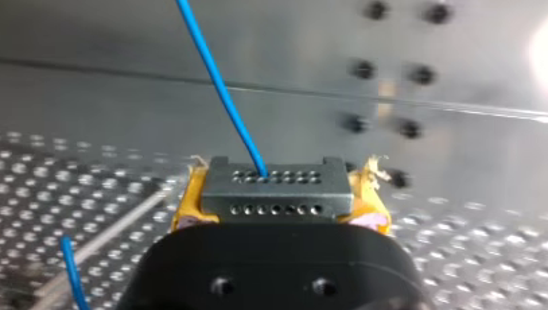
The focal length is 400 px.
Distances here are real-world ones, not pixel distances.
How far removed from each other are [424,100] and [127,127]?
0.189 meters

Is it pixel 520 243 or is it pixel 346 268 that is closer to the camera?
pixel 346 268

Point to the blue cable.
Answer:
(220, 86)

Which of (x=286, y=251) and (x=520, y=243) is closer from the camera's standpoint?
(x=286, y=251)

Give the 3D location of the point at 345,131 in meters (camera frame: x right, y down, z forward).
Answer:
(0.042, -0.014, 0.236)

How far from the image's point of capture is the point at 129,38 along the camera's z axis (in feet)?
0.825

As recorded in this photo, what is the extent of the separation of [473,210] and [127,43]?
0.231 m

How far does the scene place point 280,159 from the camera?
0.253 metres

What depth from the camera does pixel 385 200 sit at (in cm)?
24.4

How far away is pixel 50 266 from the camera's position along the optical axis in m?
0.337

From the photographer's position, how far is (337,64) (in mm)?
225

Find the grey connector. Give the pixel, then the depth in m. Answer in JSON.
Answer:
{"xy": [276, 201], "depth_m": 0.111}

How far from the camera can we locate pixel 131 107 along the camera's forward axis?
0.267 meters

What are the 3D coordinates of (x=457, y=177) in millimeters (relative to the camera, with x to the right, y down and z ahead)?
(104, 13, 229)

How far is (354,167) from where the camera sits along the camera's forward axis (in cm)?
24.2

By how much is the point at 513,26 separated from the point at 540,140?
0.202 feet

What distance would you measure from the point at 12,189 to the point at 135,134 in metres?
0.128

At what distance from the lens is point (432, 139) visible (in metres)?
0.225

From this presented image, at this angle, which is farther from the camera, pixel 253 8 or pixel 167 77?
pixel 167 77
